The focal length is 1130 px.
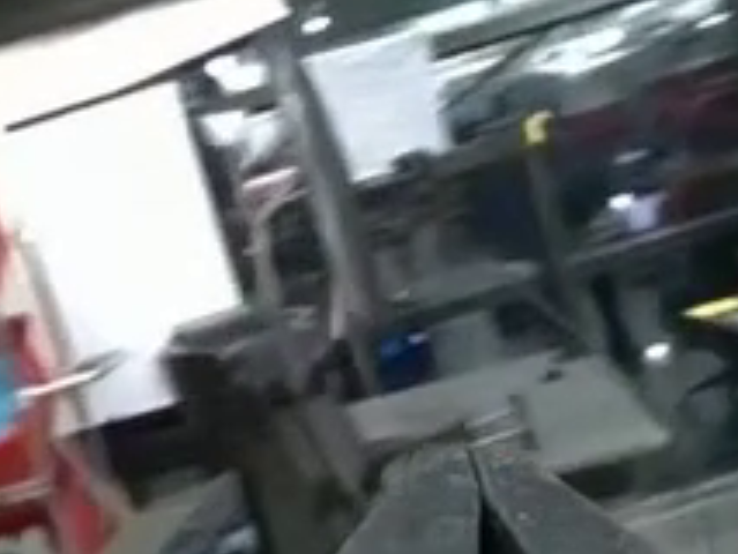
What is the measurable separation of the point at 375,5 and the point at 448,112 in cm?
44.2

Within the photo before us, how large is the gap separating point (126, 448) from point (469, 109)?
1601 millimetres

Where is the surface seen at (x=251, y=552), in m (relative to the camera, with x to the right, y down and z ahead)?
(-0.141, 0.330, 1.338)

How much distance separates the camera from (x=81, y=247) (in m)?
3.104

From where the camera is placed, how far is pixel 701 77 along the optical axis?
378.5 centimetres

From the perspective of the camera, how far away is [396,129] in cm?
336.4

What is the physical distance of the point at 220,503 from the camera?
159.0 centimetres

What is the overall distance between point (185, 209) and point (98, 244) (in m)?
0.260

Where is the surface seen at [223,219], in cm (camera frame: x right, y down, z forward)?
(-42.5, -16.6, 328.8)

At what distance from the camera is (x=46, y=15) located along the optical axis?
12.200 feet

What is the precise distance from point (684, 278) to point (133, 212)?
5.961 ft

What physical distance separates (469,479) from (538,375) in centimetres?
149.9

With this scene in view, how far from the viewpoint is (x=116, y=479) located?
305.4cm

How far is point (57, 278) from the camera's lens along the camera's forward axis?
307.0cm

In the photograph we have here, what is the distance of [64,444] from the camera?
2.665 m

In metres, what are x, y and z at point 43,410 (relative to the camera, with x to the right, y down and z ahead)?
(-0.713, 0.293, 2.452)

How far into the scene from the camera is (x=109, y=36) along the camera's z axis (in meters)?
3.728

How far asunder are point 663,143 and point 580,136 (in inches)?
11.10
